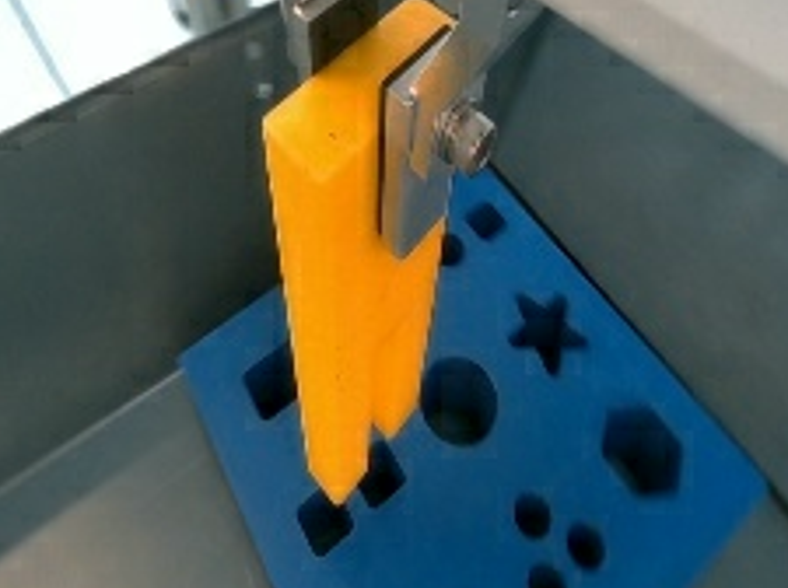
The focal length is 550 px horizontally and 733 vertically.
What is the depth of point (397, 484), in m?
0.310
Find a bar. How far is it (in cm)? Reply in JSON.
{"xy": [348, 246], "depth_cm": 14.7}
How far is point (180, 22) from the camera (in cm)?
38.4
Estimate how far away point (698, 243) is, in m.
0.350
